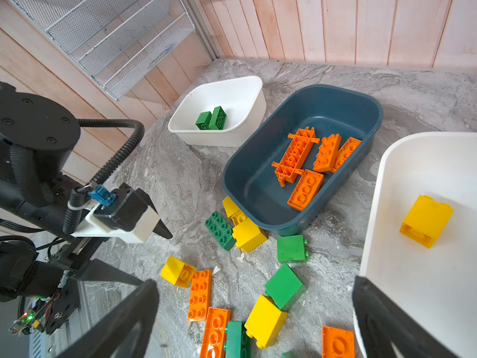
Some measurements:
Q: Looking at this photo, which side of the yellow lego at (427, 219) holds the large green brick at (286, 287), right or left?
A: left
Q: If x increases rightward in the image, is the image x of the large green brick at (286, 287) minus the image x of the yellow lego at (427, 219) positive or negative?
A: negative
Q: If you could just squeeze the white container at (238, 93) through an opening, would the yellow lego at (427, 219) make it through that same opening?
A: yes
